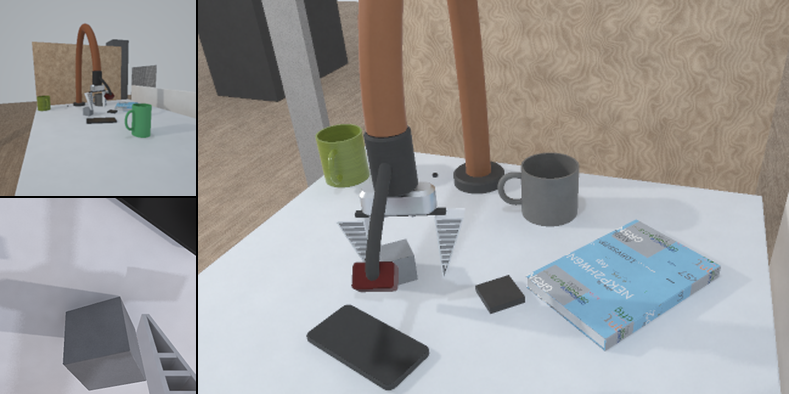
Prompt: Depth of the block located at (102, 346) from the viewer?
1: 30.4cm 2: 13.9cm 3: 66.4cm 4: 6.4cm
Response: 2

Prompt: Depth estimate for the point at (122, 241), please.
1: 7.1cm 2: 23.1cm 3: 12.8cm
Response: 3

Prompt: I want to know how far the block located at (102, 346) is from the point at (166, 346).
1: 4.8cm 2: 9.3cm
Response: 1

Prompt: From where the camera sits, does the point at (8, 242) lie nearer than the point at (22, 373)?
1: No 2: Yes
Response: 2

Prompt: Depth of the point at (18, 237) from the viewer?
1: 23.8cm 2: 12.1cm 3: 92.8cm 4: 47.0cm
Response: 2

